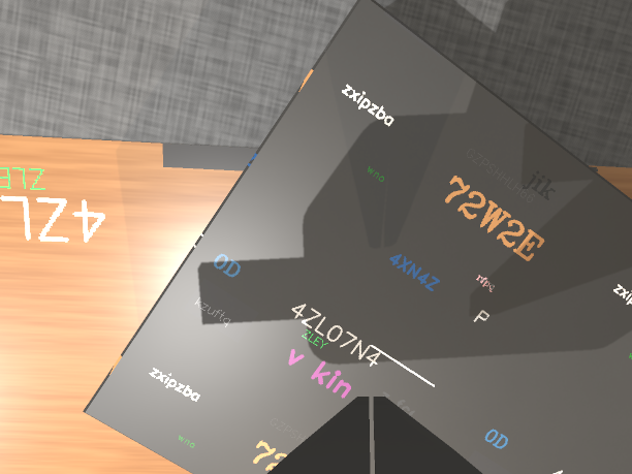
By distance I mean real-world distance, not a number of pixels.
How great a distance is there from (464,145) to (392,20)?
0.127 feet

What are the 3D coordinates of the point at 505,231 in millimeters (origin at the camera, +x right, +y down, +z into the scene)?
(55, -1, 148)

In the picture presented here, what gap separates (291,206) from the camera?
0.149m

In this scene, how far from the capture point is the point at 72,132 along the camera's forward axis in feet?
0.648

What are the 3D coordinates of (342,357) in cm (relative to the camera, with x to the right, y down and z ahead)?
(0.8, 3.6, 15.8)

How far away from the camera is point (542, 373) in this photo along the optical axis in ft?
0.513

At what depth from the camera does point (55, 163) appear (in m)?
0.200

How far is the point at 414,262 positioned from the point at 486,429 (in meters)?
0.059

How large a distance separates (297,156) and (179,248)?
7.9 cm

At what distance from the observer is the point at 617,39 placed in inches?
7.19

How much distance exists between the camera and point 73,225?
0.204 m

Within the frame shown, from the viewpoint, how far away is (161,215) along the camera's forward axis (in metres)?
0.202

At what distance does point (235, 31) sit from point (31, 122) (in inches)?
3.17

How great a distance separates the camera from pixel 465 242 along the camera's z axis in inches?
5.87
